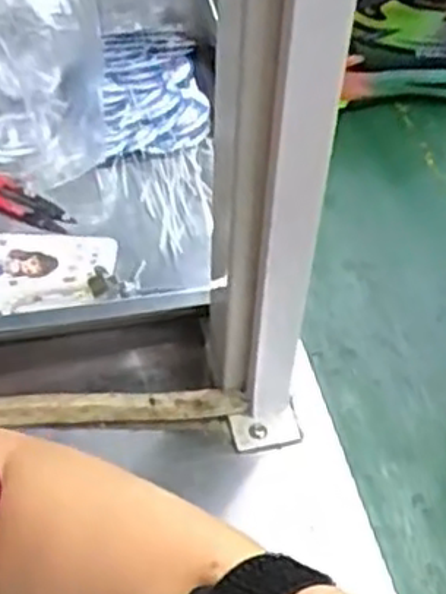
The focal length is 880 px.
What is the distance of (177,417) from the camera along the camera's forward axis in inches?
21.10

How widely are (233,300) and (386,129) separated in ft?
1.061

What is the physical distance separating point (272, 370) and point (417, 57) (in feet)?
1.165

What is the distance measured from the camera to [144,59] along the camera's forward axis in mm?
721

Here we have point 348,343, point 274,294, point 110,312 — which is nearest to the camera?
point 274,294

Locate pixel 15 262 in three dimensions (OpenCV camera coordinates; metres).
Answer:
(-0.140, -0.021, 0.604)

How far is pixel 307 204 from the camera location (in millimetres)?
420

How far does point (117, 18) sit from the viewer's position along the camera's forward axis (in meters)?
0.766

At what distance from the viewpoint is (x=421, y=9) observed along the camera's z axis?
2.396 ft

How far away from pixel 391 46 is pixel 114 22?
0.225 metres

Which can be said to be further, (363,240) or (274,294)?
(363,240)

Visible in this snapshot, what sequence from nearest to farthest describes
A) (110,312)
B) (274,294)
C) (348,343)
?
(274,294), (110,312), (348,343)

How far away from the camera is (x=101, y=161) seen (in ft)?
2.230

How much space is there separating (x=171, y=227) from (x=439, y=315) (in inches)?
7.89

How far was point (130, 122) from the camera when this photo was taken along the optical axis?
0.696 m

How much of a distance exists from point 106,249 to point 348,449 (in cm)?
21.5

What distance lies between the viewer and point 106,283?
0.575 meters

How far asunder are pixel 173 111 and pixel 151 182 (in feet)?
0.224

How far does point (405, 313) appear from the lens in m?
0.642

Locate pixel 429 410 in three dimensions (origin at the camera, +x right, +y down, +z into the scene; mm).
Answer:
(135, 75, 573)

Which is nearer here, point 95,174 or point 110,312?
point 110,312

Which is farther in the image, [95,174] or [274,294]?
[95,174]

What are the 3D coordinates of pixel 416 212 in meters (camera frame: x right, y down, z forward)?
(0.151, -0.063, 0.713)
